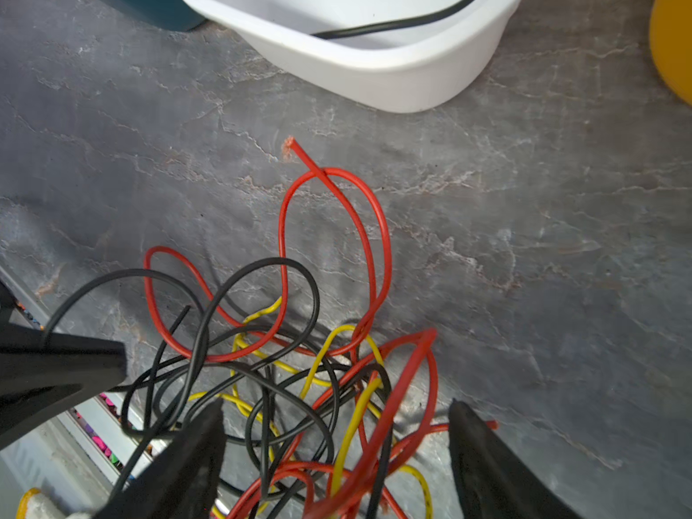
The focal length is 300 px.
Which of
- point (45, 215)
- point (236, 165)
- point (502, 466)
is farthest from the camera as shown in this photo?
point (45, 215)

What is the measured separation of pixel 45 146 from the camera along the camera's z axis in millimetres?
248

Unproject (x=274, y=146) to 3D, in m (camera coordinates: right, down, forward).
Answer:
(-0.045, -0.066, 0.181)

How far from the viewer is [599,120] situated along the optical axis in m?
0.134

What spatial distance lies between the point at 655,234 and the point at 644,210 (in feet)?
0.034

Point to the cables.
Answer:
[296,361]

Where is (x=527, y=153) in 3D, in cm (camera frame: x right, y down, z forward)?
(8.5, -4.7, 14.2)

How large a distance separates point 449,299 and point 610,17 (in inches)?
5.40

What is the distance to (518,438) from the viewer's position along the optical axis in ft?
0.475

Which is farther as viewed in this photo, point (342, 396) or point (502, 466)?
point (342, 396)

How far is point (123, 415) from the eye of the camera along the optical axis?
0.200 metres

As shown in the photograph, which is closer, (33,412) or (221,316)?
(33,412)

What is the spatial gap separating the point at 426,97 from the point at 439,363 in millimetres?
119

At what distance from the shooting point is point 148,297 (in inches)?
7.56

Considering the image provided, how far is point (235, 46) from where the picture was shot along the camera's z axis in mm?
189

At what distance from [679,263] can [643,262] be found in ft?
0.038

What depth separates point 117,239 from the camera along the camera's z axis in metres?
0.221

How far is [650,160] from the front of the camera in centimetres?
12.9
